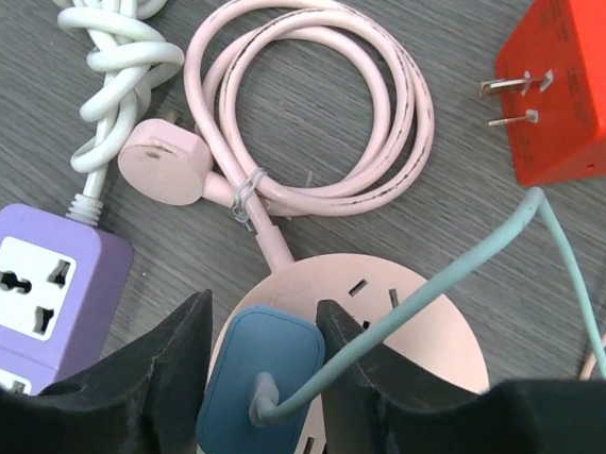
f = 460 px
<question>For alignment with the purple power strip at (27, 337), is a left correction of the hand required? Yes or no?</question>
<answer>yes</answer>
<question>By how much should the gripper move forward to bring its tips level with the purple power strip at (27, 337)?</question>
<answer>6 millimetres</answer>
